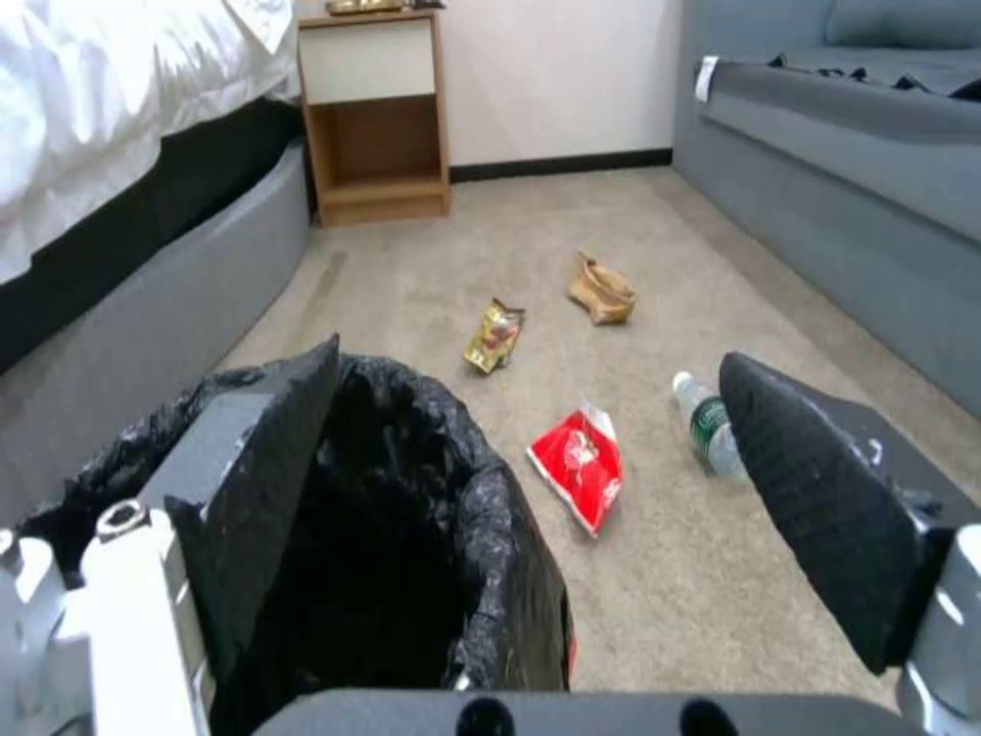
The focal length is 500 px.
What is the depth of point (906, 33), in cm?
123.3
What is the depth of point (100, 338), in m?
0.710
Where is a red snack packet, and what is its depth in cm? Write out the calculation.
Location: (577, 456)
Edge pixels: (559, 494), (618, 446)
Size in pixels = sqrt((618 - 559)^2 + (494 - 446)^2) = 76 px
Real size: about 9.3 cm
Depth = focal length * real size / size in pixels = 500 * 9.3 / 76 = 61.2 cm
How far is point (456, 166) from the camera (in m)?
1.818
